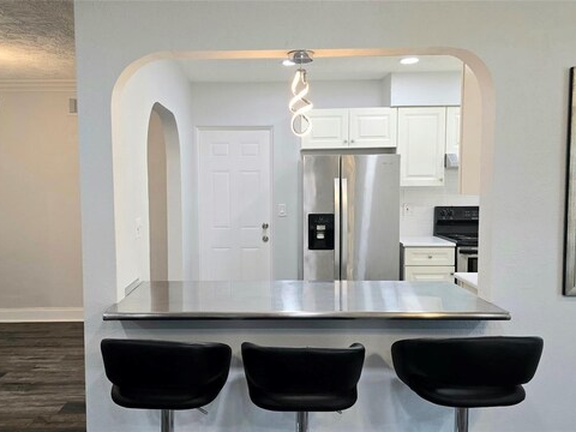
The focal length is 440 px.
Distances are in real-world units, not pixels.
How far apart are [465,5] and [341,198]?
2.05 metres

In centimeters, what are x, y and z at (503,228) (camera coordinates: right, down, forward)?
(100, 6, 210)

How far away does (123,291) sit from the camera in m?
2.10

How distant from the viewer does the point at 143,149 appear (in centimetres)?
254

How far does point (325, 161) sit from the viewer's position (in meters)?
3.88

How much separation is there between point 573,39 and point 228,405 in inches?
92.3

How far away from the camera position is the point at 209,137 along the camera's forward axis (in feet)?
14.5

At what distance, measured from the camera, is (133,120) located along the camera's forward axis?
2343 mm

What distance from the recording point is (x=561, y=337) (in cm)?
217

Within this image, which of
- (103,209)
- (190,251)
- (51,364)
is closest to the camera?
(103,209)

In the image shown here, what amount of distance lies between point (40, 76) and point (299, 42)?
3.04m

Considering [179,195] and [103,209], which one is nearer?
[103,209]

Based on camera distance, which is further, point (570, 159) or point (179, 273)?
point (179, 273)

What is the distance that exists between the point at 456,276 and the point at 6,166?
4171 millimetres

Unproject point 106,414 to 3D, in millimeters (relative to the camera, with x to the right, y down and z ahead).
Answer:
(-884, 966, 2056)

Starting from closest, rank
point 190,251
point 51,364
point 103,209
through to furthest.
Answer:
point 103,209 < point 51,364 < point 190,251

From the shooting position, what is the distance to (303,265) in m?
4.19

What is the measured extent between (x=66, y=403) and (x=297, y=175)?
284 centimetres

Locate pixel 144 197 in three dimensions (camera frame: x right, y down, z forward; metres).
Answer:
(-0.87, -0.11, 2.57)

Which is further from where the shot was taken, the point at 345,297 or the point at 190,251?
the point at 190,251

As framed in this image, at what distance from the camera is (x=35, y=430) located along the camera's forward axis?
2405 millimetres

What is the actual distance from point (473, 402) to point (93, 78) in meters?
2.10

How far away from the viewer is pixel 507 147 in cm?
209
